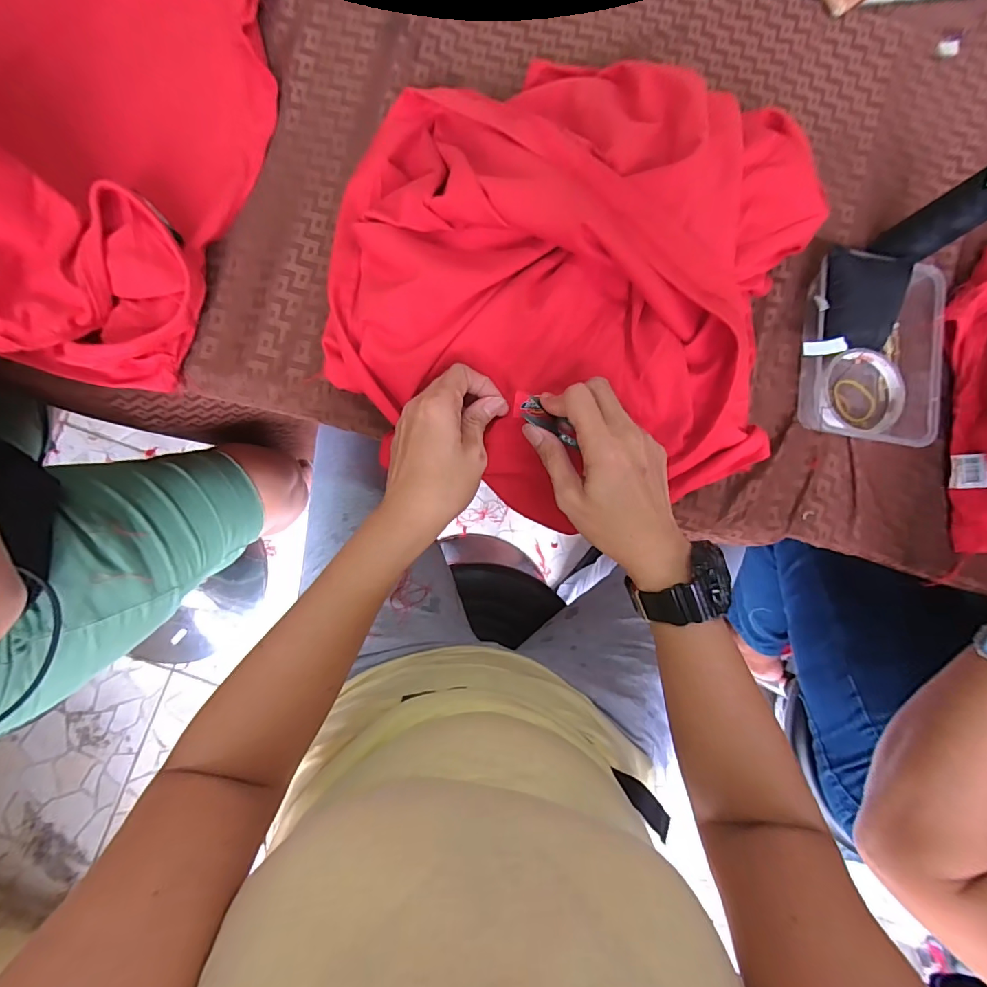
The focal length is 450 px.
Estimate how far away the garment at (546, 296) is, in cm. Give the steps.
Opposite edges: (336, 221), (825, 221)
Real span ≈ 40.1 cm
Span in the image = 825 − 336 = 489 px
Depth = focal length × real span ÷ span in the image = 450 × 40.1 ÷ 489 = 36.9 cm
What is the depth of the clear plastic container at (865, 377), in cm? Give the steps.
Opposite edges: (918, 263), (918, 448)
Real span ≈ 17.6 cm
Span in the image = 448 − 263 = 185 px
Depth = focal length × real span ÷ span in the image = 450 × 17.6 ÷ 185 = 42.8 cm
